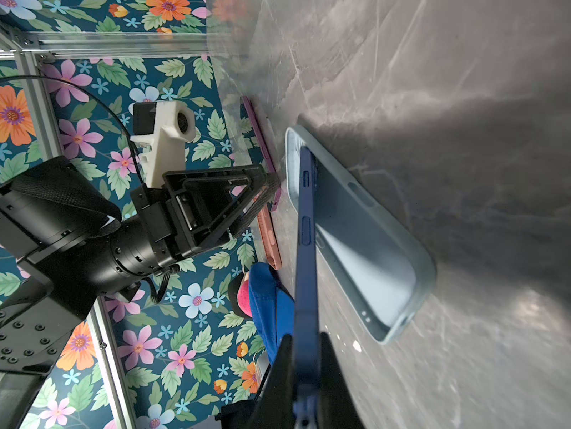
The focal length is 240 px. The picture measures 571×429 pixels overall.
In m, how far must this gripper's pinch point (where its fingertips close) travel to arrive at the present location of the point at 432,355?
0.072

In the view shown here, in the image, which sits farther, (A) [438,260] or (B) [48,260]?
(B) [48,260]

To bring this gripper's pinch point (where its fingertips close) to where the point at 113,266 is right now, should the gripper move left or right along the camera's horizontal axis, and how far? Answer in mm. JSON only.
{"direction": "left", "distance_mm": 162}

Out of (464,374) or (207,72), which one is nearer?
(464,374)

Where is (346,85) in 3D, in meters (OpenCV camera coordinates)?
(0.034, -0.066, 0.128)

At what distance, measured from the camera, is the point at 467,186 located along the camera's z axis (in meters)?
0.079

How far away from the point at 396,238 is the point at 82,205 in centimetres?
25.4

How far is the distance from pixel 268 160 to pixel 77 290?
0.222 m

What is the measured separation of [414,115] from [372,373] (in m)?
0.174

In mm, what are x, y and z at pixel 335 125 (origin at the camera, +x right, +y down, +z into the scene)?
(32, -52, 147)

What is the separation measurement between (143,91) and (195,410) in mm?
817

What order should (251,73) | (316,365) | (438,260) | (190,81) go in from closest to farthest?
(316,365), (438,260), (251,73), (190,81)

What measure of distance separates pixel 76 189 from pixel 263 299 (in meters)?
0.277

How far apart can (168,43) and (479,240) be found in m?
0.787

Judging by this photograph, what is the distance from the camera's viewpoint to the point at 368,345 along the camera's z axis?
17.6cm

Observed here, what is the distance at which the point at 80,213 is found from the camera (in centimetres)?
22.1

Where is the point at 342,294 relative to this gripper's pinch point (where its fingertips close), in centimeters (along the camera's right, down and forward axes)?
(4.2, 1.4, 10.2)

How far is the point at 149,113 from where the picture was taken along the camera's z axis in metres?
0.235

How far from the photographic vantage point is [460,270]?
0.293 ft

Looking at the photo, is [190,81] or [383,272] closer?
[383,272]

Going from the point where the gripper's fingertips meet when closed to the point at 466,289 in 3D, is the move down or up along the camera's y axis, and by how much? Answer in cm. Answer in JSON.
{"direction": "up", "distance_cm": 2.1}

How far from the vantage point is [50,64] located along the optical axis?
593 mm

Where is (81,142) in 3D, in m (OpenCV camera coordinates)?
(-0.489, -0.164, 0.616)

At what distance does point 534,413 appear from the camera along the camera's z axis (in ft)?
0.249

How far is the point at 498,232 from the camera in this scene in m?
0.073

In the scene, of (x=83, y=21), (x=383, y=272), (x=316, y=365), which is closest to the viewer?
(x=316, y=365)

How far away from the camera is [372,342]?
0.554 feet
